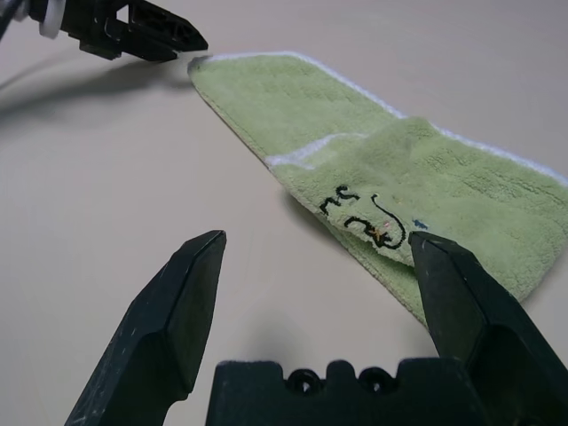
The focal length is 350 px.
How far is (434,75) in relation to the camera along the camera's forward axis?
0.376 metres

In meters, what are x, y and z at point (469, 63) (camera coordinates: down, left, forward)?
(-0.178, -0.223, 0.406)

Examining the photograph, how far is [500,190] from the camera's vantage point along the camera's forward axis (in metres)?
0.197

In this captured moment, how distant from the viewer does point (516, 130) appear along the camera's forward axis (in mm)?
303

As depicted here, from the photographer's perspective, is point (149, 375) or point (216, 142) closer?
point (149, 375)

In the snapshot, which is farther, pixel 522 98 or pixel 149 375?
pixel 522 98

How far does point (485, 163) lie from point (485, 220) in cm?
4.3

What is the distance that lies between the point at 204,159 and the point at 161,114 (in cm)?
7.9

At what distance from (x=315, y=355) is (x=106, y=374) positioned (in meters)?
0.113

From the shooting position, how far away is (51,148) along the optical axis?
26.3 cm

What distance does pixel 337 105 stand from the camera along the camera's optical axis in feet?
1.002

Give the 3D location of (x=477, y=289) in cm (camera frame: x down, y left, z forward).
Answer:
(1.8, -4.8, 8.4)

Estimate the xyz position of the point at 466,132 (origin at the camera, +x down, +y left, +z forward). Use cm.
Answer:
(-7.1, -16.0, 29.7)

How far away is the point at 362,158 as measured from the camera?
0.683 ft

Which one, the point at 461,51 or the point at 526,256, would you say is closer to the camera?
the point at 526,256

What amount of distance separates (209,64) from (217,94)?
0.063 metres

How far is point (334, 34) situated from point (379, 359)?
42.9 cm

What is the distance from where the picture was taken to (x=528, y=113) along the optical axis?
32.7cm

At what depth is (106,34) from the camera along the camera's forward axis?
304 millimetres

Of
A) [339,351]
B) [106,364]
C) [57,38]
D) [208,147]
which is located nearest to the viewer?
[106,364]

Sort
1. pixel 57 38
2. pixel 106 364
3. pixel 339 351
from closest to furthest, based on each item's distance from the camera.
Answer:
pixel 106 364, pixel 339 351, pixel 57 38

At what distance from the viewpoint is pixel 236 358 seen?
158mm

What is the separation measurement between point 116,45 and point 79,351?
0.906ft
